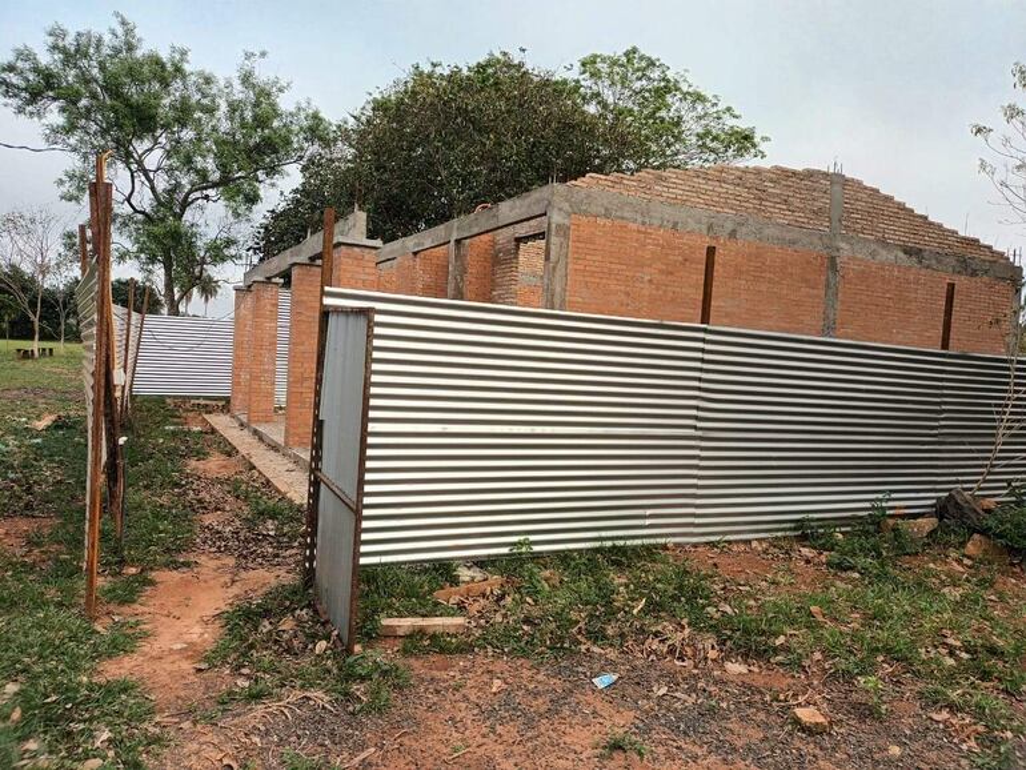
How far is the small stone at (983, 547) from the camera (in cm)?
614.5
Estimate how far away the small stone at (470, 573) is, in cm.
488.7
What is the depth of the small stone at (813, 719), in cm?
327.0
